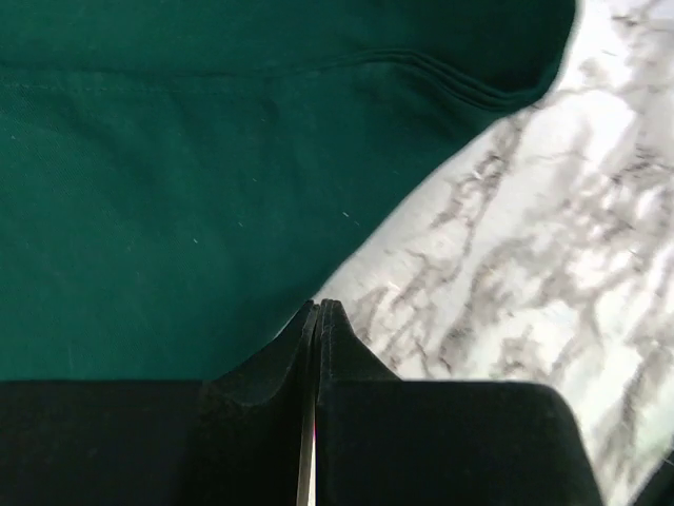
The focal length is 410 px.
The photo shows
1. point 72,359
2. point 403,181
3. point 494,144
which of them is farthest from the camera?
point 494,144

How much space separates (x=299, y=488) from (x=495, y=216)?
18.9 centimetres

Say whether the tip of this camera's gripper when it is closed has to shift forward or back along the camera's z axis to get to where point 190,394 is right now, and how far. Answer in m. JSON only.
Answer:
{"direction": "back", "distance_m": 0.117}

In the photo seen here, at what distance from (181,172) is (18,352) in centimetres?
8.9

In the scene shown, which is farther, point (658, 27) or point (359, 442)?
point (658, 27)

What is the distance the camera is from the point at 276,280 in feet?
0.57

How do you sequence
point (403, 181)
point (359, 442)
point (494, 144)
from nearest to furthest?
1. point (359, 442)
2. point (403, 181)
3. point (494, 144)

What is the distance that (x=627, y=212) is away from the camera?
241mm

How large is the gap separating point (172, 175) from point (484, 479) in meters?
0.16

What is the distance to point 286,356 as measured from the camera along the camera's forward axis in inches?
3.59

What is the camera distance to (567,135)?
0.762 feet

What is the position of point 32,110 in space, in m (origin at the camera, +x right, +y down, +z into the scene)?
(-0.114, -0.055, 0.150)

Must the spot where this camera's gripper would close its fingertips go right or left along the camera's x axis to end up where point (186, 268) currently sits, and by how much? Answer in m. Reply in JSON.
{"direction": "left", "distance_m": 0.054}

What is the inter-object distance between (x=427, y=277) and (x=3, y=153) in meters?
0.19

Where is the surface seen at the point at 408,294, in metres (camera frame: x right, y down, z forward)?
(0.035, 0.019, 0.218)

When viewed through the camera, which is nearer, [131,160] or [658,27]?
[131,160]

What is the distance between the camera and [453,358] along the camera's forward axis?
22.5 centimetres

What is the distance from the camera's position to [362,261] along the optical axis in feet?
0.70

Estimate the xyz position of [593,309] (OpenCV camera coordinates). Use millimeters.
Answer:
(148, 30, 240)

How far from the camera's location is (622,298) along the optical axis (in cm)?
24.3

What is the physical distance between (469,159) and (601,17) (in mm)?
117

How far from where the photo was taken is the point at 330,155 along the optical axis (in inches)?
7.09

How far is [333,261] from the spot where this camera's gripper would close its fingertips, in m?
0.04

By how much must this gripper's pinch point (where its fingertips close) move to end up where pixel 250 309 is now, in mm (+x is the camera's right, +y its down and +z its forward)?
(-30, 3, 22)

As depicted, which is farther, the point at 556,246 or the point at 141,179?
the point at 556,246

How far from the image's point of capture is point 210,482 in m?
0.03

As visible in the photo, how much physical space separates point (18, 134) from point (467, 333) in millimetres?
219
